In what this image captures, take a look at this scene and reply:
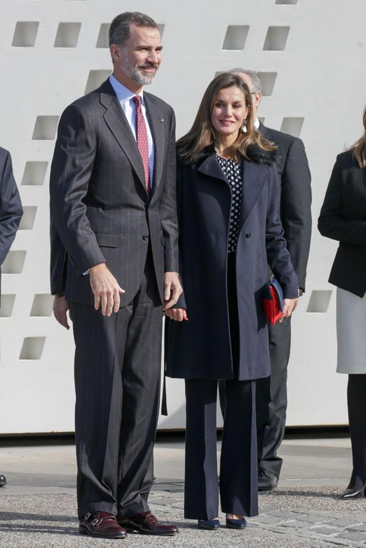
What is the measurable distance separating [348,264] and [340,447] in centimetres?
324

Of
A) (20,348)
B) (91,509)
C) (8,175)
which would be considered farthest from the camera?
(20,348)

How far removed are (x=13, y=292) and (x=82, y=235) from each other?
4.66 m

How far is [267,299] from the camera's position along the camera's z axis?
27.8 ft

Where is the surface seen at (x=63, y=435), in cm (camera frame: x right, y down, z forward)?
(-69, 93, 1327)

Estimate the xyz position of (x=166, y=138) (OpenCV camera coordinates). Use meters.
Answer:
(-0.06, -0.49, 8.35)

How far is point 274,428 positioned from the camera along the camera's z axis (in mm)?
10414

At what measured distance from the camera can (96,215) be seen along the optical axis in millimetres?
7949

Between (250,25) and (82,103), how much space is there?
4.79m

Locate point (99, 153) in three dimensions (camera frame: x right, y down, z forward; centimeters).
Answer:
(-29, -42, 796)

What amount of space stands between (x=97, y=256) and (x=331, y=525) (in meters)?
1.49

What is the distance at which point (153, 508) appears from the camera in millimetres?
9055

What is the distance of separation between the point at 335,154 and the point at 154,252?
4.95m

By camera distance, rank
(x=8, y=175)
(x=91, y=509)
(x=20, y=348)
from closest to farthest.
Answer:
(x=91, y=509)
(x=8, y=175)
(x=20, y=348)

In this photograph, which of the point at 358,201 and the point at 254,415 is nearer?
the point at 254,415

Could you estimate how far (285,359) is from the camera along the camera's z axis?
10609 mm

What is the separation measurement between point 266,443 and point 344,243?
3.31 feet

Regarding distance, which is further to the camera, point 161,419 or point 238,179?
point 161,419

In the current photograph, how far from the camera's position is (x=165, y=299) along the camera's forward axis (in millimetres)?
8203

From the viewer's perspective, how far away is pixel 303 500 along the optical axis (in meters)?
9.50

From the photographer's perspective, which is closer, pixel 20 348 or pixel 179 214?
pixel 179 214

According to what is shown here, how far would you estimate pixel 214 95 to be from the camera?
28.1 feet

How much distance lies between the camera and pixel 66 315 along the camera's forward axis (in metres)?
8.34
